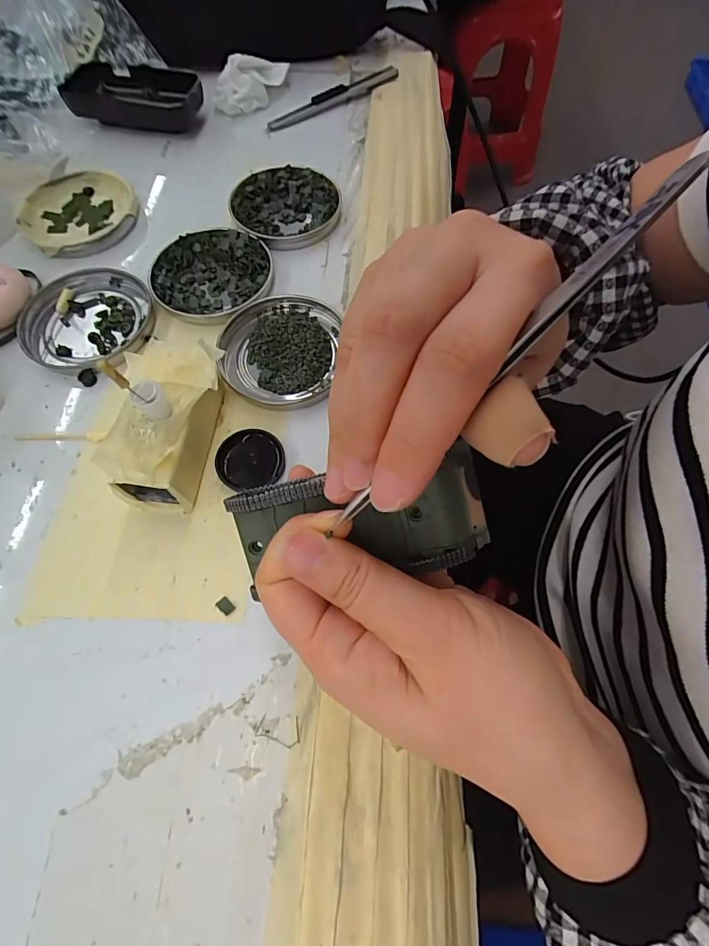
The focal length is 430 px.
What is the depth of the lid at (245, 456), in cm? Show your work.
Edges: (214, 460), (285, 460)
Actual size ≈ 3.8 cm
Size in pixels = 285 − 214 = 71 px
Distance = focal length × actual size / size in pixels = 430 × 3.8 / 71 = 23.0 cm
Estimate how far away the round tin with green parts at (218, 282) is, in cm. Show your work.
Edges: (148, 277), (273, 277)
Actual size ≈ 8.2 cm
Size in pixels = 273 − 148 = 125 px
Distance = focal length × actual size / size in pixels = 430 × 8.2 / 125 = 28.2 cm
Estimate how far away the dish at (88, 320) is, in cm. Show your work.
Edges: (36, 363), (138, 278)
Actual size ≈ 8.4 cm
Size in pixels = √((138 − 36)² + (363 − 278)²) = 133 px
Distance = focal length × actual size / size in pixels = 430 × 8.4 / 133 = 27.2 cm
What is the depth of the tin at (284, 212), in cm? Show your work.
Edges: (228, 207), (340, 207)
Actual size ≈ 8.1 cm
Size in pixels = 340 − 228 = 112 px
Distance = focal length × actual size / size in pixels = 430 × 8.1 / 112 = 31.1 cm
